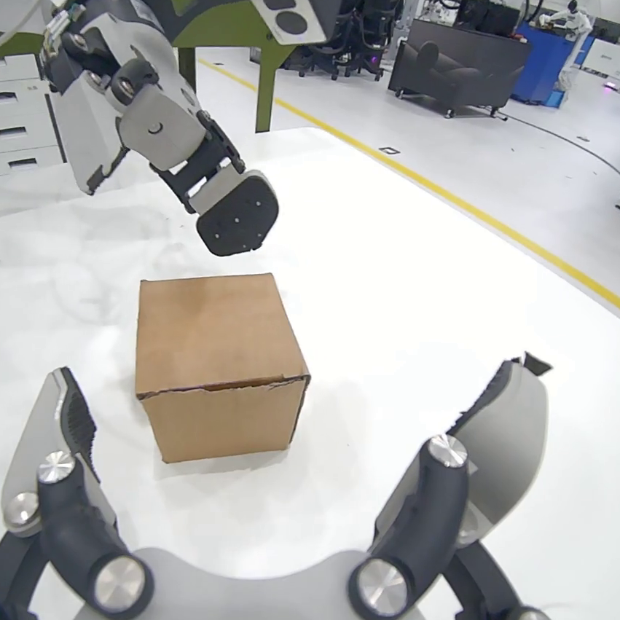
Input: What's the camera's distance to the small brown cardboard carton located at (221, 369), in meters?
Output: roughly 0.173 m
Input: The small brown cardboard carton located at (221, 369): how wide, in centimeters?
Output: roughly 8.3 cm
